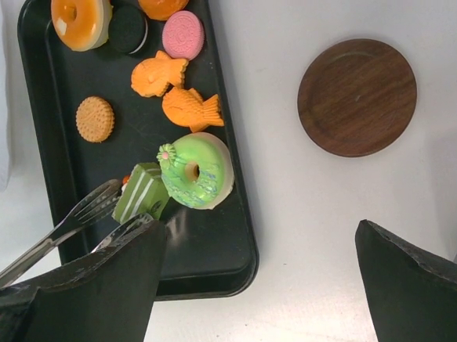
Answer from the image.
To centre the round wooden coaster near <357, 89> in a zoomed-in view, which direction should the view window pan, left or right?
Right.
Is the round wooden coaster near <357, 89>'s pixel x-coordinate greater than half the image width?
Yes.
